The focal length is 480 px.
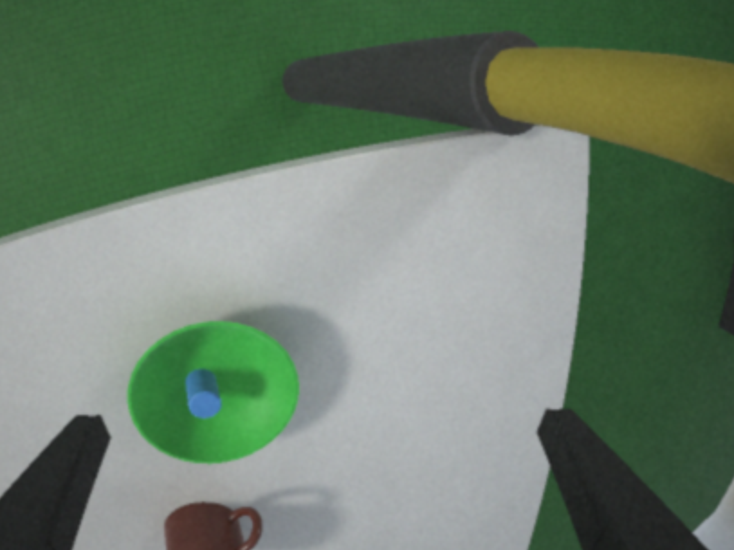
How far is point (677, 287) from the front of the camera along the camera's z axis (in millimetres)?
1756

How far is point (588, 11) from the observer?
3.645 ft

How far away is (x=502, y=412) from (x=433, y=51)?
0.404 m

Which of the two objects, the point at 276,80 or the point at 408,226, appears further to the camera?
the point at 276,80

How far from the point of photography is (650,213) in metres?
1.501

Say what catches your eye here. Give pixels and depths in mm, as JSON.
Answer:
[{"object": "bowl", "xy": [240, 379], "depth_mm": 387}, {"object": "cylinder", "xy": [202, 394], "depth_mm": 339}, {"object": "mug", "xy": [210, 541], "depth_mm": 381}]

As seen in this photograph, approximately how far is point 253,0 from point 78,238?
2.369ft

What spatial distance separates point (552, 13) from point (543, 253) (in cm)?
93.9

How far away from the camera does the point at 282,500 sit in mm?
465

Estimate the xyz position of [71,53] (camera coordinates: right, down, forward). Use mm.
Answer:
(-542, -418, 712)

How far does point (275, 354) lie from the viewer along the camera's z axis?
36.9 centimetres

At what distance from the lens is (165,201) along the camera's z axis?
31.6 cm

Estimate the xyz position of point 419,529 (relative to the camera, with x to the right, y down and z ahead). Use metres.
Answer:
(0.074, 0.338, 0.580)

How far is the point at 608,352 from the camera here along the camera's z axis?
168.7 centimetres

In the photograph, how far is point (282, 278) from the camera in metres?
0.373

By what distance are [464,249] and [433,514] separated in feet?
1.206
